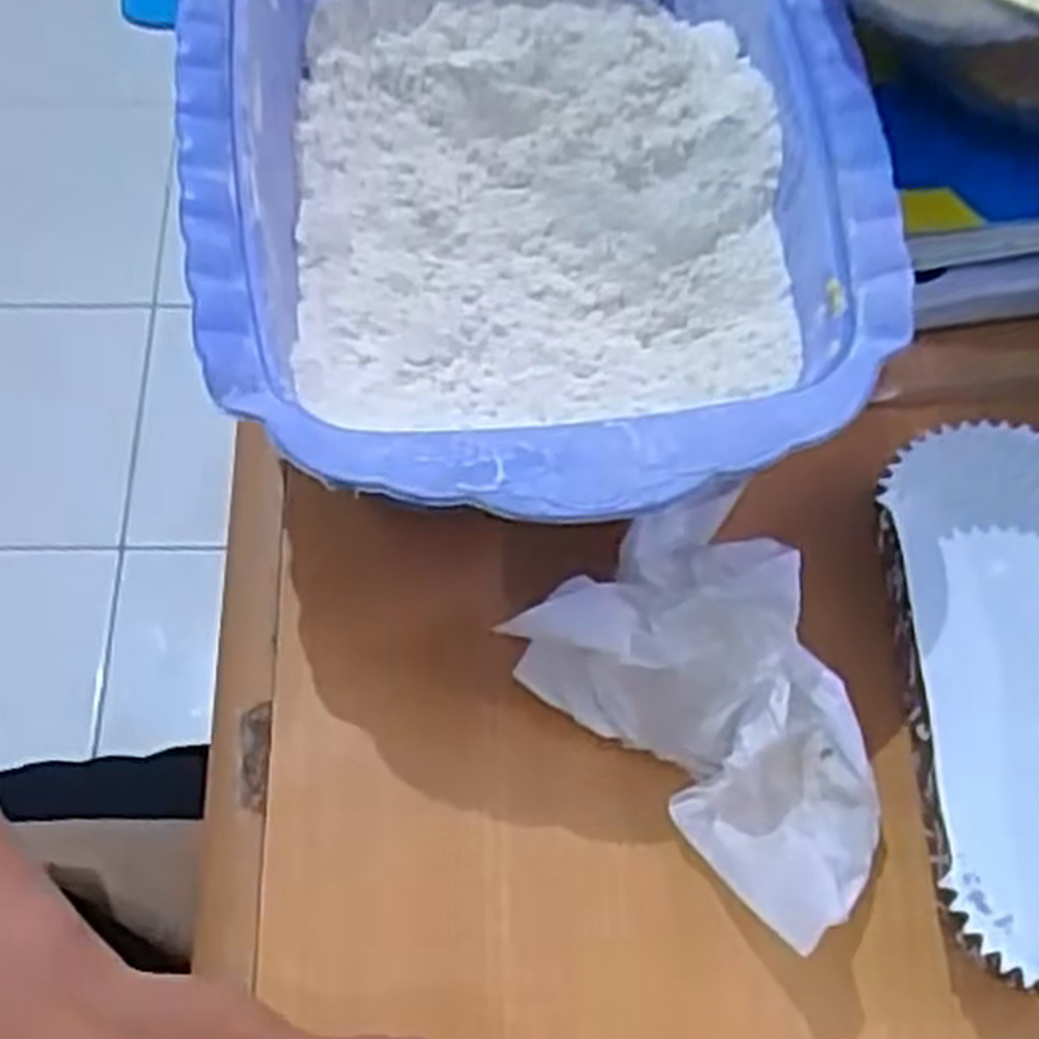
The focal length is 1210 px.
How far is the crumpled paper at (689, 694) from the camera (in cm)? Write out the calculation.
Endpoints: (564, 582), (867, 887)
Actual size ≈ 10.7 cm
Size in pixels = √((867 - 564)² + (887 - 582)²) = 430 px
Distance from the camera = focal length · actual size / size in pixels = 1210 · 10.7 / 430 = 30.1 cm
